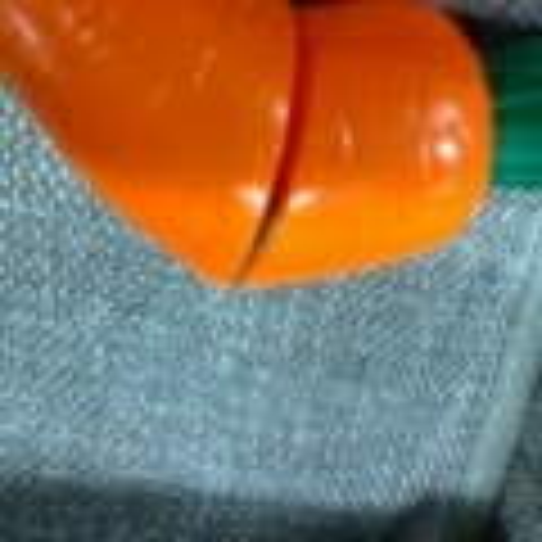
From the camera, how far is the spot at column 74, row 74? 7.5 cm.
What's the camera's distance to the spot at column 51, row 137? 8.1 cm.
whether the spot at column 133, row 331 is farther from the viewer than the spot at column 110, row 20 Yes.
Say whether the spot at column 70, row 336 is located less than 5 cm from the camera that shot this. No.
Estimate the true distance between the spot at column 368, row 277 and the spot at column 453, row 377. 2.7 cm.
